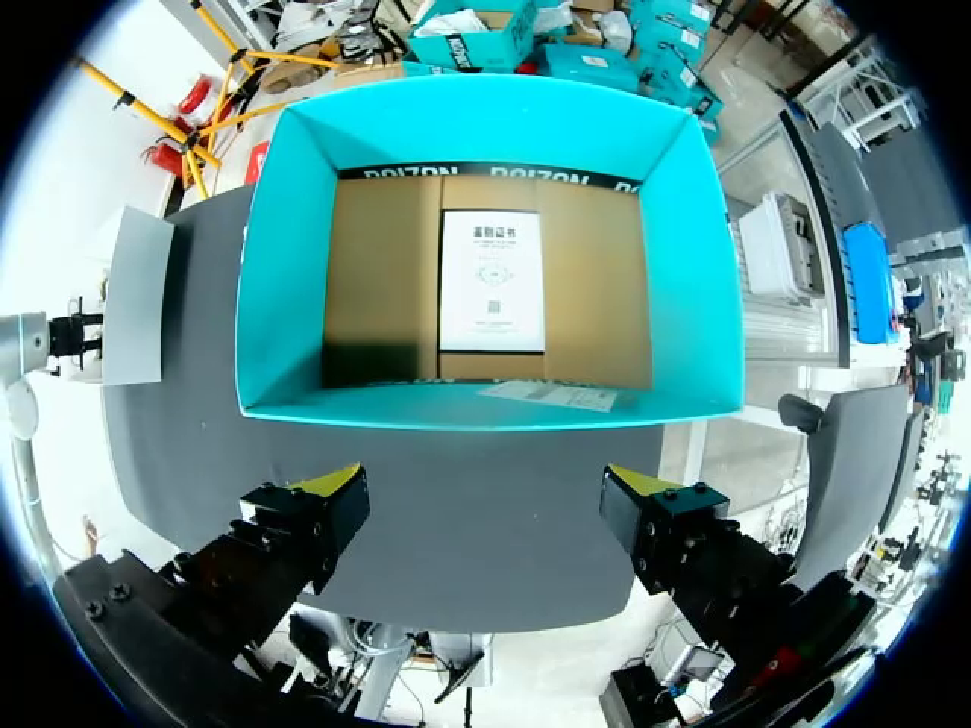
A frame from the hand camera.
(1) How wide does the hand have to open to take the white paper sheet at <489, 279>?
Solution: Roughly 11.3 cm.
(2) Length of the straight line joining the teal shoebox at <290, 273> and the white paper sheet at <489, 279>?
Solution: Roughly 21.1 cm.
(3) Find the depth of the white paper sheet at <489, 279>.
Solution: Roughly 34.7 cm.
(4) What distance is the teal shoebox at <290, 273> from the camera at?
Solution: Roughly 26.0 cm.
